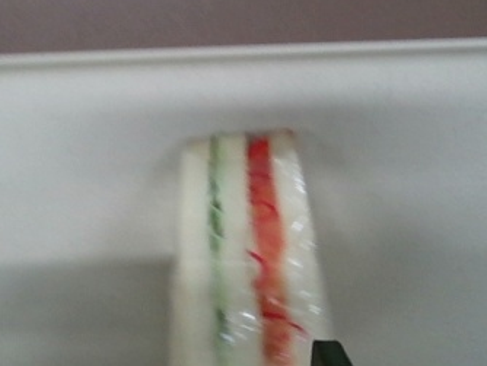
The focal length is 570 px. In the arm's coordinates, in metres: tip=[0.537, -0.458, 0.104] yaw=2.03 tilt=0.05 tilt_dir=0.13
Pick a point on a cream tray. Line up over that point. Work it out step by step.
Cream tray: pixel (13, 187)
Where the gripper would land: (166, 233)
Gap right in the picture ≈ -0.069 m
Gap up in the picture ≈ 0.023 m
Picture right, in the arm's axes = (cos(yaw), sin(yaw)) = (cos(2.03), sin(2.03)) = (-0.443, 0.896)
Picture up, in the arm's axes = (-sin(yaw), cos(yaw)) = (-0.896, -0.443)
Move = gap right · picture right + gap up · picture up = -0.069 · (-0.443, 0.896) + 0.023 · (-0.896, -0.443) = (0.010, -0.072) m
Goal = tip + move = (0.537, -0.458) + (0.010, -0.072) = (0.547, -0.530) m
Distance to move = √(0.010² + (-0.072)²) = 0.073 m
Lined up already (within 0.02 m)? 0.073 ≥ 0.02, so no
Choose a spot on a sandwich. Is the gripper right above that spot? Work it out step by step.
Sandwich: pixel (250, 318)
Where the gripper would land: (166, 233)
Gap right in the picture ≈ 0.032 m
Gap up in the picture ≈ -0.009 m
Picture right, in the arm's axes = (cos(yaw), sin(yaw)) = (cos(2.03), sin(2.03)) = (-0.443, 0.896)
Picture up, in the arm's axes = (-sin(yaw), cos(yaw)) = (-0.896, -0.443)
Move = gap right · picture right + gap up · picture up = 0.032 · (-0.443, 0.896) + (-0.009) · (-0.896, -0.443) = (-0.006, 0.033) m
Goal = tip + move = (0.537, -0.458) + (-0.006, 0.033) = (0.531, -0.425) m
Distance to move = √((-0.006)² + 0.033²) = 0.034 m
Lined up (within 0.02 m)? 0.034 ≥ 0.02, so no
